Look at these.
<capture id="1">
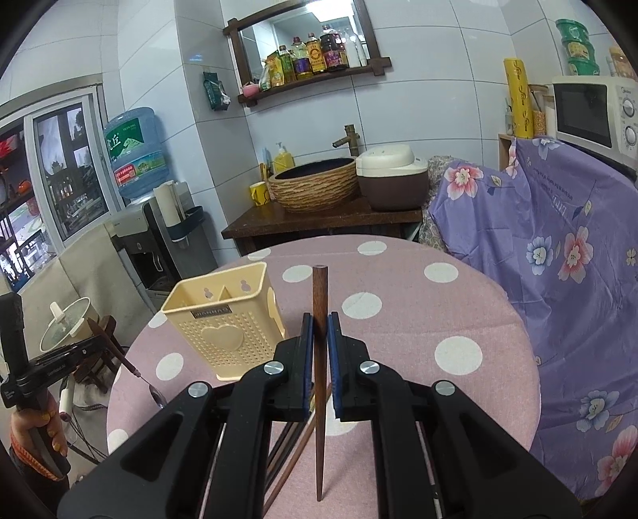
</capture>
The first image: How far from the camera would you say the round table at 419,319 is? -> 36.0 cm
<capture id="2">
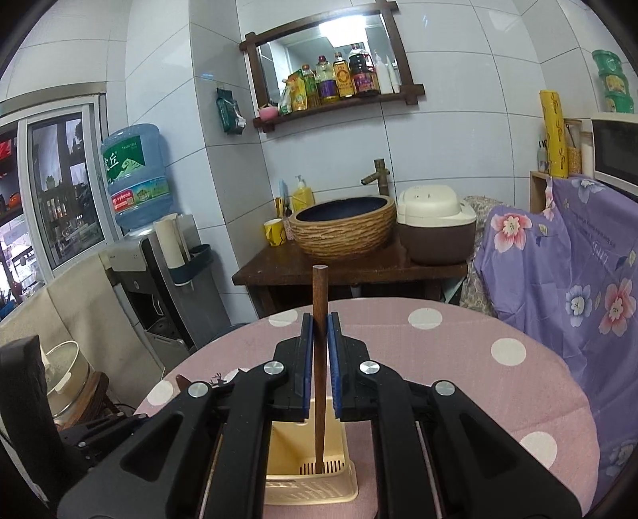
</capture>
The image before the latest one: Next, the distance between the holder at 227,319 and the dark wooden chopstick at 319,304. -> 19.4 cm
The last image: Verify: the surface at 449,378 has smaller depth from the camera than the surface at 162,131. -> yes
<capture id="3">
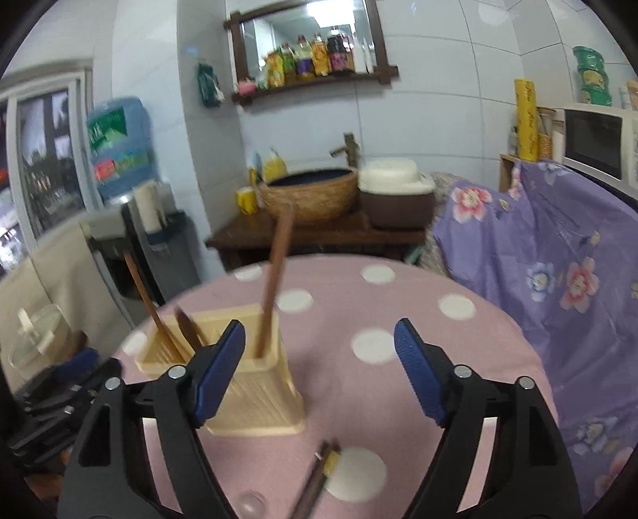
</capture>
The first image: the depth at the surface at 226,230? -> 97.4 cm
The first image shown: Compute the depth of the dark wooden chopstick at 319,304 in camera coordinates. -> 11.1 cm
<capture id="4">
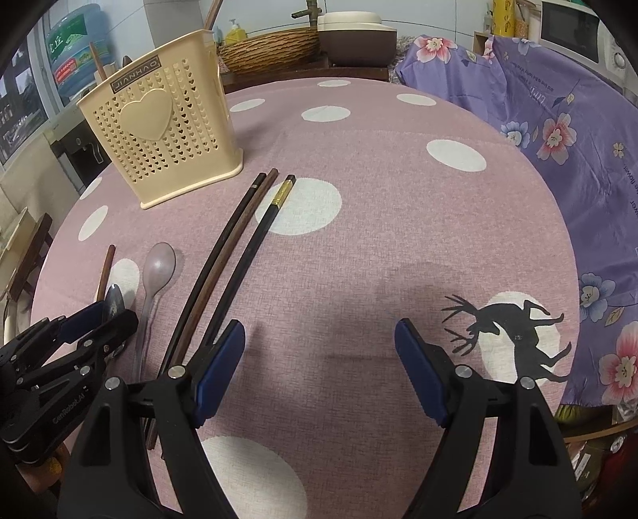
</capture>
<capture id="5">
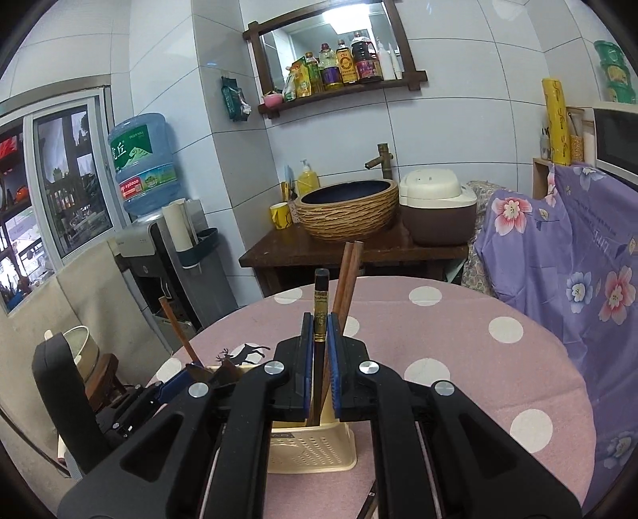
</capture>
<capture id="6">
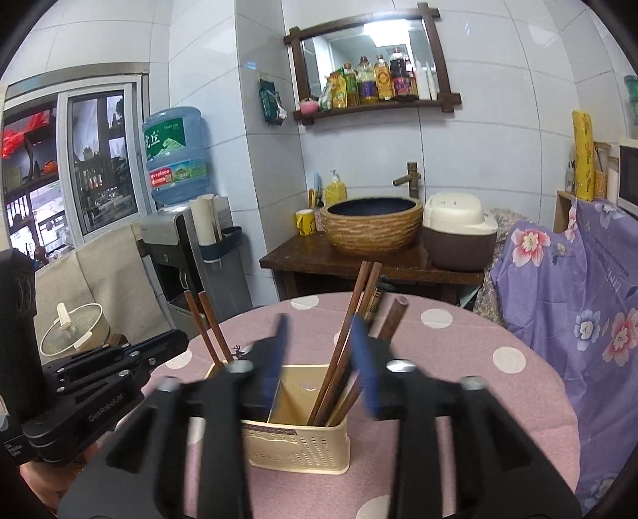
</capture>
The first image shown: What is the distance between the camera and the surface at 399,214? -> 74.7 cm
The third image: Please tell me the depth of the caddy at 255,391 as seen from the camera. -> 18.6 cm
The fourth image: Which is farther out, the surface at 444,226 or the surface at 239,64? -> the surface at 239,64
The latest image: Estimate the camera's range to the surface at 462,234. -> 55.7 cm
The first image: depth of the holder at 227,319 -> 26.5 cm
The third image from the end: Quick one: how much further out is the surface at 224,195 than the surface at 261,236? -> 4.2 cm
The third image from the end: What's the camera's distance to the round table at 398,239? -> 16.2 cm
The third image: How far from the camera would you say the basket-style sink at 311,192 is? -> 73.7 cm
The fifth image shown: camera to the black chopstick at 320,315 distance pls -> 12.5 cm
